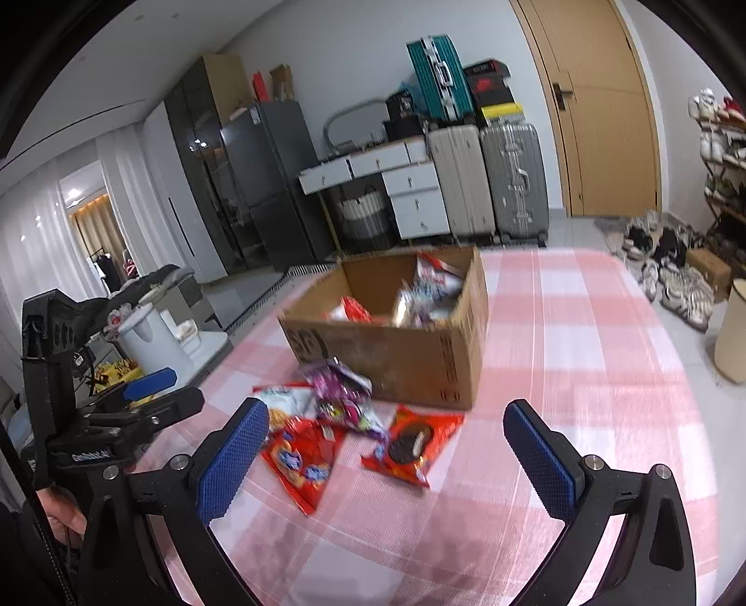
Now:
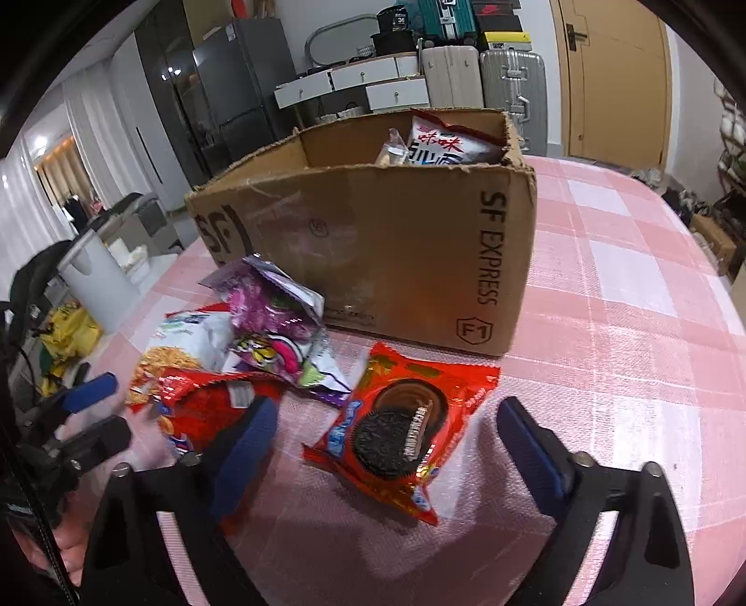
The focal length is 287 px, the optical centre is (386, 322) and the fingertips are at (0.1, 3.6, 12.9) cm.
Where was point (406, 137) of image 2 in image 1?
[413, 276]
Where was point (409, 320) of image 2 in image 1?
[416, 392]
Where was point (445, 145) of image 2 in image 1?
[436, 281]
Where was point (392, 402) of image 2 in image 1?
[407, 432]
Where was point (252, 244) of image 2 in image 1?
[328, 351]
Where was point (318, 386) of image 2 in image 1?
[369, 429]
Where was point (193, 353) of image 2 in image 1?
[287, 411]
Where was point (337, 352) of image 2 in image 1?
[378, 411]
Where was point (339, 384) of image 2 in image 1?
[379, 428]
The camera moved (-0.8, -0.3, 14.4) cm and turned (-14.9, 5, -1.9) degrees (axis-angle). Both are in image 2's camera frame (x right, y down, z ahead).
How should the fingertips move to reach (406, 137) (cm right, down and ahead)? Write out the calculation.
Match in image 1: (413, 276)
Lens distortion: too large to triangulate
Depth ≈ 22.1 cm
Right of the camera ≈ 1.9 cm
Down from the camera ≈ -16.9 cm
From the fingertips = (right, down, depth) − fingertips = (1.9, -16.9, 22.1) − (0.1, 3.6, 12.9) = (1.8, -20.5, 9.2) cm
Between the fingers? no
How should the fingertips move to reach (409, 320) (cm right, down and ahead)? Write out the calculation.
Match in image 1: (416, 392)
Lens distortion: too large to triangulate
Depth ≈ 15.3 cm
Right of the camera = (x − centre x) × depth / focal length = (409 − 386) × 15.3 / 287 = 1.2 cm
Down from the camera = (y − centre y) × depth / focal length = (320 − 322) × 15.3 / 287 = -0.1 cm
From the fingertips = (right, down, depth) − fingertips = (1.2, -0.1, 15.3) − (0.1, 3.6, 12.9) = (1.1, -3.7, 2.4) cm
Between the fingers? no
